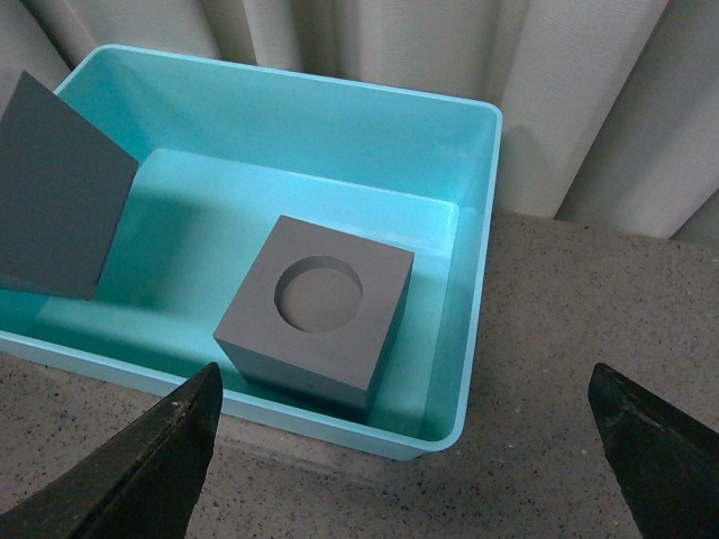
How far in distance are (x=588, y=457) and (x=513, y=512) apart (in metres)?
0.062

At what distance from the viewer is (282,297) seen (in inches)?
10.45

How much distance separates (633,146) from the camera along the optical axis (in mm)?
347

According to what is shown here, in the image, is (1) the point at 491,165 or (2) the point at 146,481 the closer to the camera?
(2) the point at 146,481

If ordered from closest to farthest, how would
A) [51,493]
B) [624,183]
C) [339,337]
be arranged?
[51,493] → [339,337] → [624,183]

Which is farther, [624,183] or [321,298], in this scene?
[624,183]

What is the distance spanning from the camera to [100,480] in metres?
0.064

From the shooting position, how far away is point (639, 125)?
1.097 ft

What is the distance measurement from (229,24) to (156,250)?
188 millimetres

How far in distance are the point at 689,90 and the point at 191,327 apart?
384mm

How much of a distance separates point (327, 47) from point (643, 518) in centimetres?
35.9

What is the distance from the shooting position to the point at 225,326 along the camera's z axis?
0.245 m

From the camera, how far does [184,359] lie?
0.320 metres

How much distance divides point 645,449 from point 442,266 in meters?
0.283

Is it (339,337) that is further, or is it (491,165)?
(491,165)

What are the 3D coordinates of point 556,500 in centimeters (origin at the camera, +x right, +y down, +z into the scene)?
(12.1, 13.9, 27.4)

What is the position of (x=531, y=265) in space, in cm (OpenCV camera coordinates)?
(14.0, -0.8, 36.4)

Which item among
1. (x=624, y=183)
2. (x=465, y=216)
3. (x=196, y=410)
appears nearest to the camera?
(x=196, y=410)

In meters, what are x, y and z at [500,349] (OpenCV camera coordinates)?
(0.102, 0.055, 0.326)

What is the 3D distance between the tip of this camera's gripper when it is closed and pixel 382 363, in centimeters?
18.0

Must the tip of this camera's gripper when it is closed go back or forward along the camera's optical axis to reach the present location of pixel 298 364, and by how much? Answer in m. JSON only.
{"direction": "forward", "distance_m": 0.133}

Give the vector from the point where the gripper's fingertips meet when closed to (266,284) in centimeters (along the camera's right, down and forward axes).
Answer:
(-6.2, -1.7, 15.9)

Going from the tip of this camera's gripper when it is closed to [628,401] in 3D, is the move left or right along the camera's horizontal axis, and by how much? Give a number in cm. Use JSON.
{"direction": "right", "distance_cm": 4.4}

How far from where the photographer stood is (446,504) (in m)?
0.273

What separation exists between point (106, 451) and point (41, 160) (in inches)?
9.53

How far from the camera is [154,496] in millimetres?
72

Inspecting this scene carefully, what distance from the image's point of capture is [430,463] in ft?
0.936
